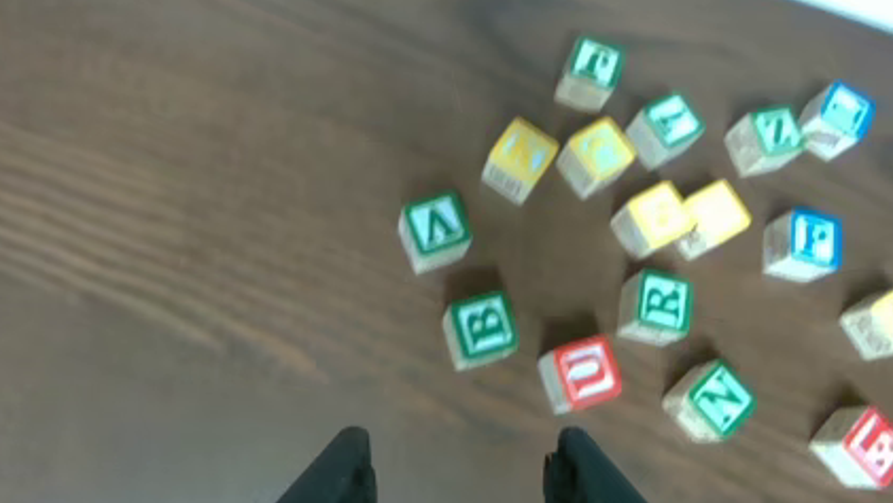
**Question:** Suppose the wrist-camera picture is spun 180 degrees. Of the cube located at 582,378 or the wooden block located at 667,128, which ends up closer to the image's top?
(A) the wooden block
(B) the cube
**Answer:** B

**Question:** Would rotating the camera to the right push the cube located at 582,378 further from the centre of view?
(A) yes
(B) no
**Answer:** B

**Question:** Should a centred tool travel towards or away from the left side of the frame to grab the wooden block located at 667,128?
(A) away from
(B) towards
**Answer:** A

